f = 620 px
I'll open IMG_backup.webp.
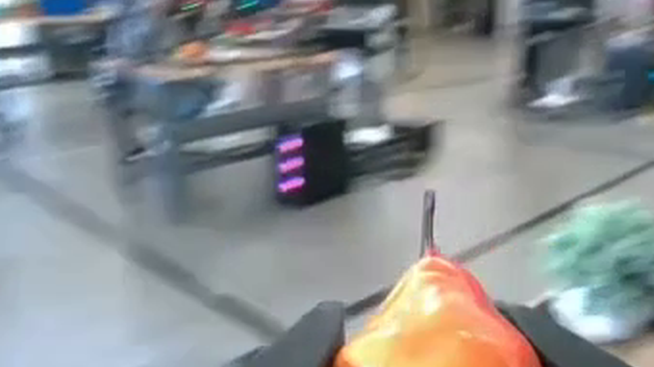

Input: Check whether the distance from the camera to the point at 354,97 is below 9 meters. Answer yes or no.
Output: yes
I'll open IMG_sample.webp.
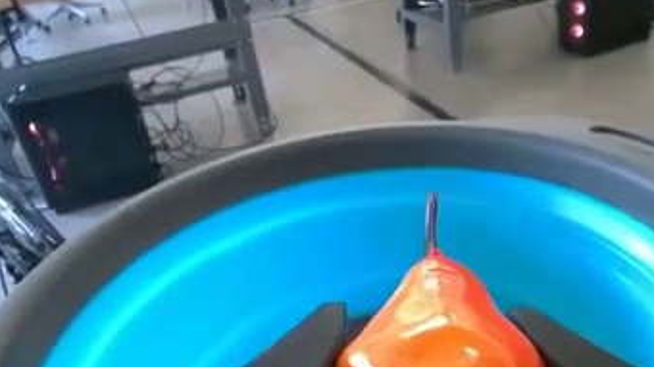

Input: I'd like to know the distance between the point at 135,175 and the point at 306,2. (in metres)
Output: 3.03 meters
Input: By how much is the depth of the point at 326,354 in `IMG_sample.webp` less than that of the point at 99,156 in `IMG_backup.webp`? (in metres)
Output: 5.14 meters
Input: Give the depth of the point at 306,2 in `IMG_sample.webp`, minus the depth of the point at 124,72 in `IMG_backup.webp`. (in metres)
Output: 1.26 meters
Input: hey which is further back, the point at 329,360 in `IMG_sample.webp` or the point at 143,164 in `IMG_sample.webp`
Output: the point at 143,164 in `IMG_sample.webp`
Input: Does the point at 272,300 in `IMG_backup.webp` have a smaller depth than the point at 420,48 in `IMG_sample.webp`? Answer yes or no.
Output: yes
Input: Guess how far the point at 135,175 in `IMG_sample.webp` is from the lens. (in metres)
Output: 2.83 meters
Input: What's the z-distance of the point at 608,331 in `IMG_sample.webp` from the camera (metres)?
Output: 0.19 meters
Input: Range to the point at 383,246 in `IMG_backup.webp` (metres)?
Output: 3.29 meters
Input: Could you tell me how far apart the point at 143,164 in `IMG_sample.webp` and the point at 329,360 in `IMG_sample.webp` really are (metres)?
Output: 2.85 meters
